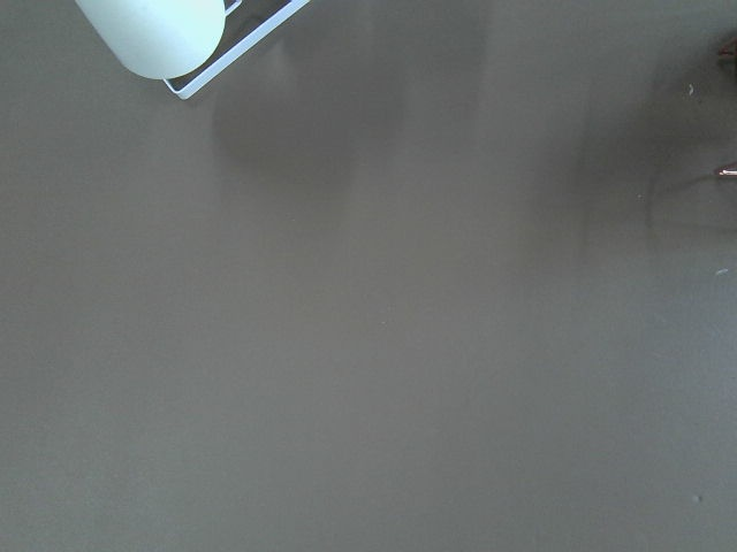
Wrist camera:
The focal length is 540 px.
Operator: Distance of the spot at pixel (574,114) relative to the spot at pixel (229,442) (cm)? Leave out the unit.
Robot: 35.9
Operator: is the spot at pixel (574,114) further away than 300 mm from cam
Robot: yes
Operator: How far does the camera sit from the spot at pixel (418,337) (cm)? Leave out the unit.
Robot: 40.4
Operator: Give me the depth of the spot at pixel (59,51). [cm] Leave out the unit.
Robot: 41.9
